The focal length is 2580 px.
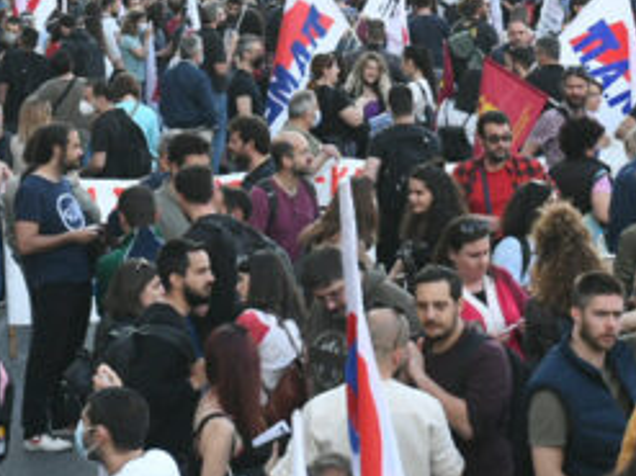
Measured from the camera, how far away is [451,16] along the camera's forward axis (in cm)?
2591

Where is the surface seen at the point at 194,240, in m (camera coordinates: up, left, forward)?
(-0.01, 0.50, 10.48)

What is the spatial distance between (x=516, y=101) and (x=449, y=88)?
5.68 metres

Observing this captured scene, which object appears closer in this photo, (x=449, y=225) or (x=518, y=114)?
(x=449, y=225)

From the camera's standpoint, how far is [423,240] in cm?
1151

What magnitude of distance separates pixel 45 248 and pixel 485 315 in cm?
321

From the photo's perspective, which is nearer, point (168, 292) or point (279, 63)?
point (168, 292)

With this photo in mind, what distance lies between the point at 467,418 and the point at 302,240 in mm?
3119

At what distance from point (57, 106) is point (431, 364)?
9.01 meters

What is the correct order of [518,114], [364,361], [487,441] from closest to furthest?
[364,361] < [487,441] < [518,114]

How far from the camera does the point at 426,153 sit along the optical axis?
14.2 meters

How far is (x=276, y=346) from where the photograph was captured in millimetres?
9020

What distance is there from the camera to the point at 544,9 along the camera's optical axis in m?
23.5

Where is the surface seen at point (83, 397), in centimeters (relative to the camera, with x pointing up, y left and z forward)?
(-56, 82, 905)

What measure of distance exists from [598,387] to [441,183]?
3471mm

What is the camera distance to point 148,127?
16.1m

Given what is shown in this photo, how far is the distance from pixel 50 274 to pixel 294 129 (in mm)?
1579

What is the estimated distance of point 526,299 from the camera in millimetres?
10293

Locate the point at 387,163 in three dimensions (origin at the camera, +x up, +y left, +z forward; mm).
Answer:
(409, -380, 14172)

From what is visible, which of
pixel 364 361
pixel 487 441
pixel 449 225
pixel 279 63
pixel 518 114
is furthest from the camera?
pixel 279 63

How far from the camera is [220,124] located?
19429mm

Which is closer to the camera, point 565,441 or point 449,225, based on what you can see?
point 565,441

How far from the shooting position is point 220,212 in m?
11.4
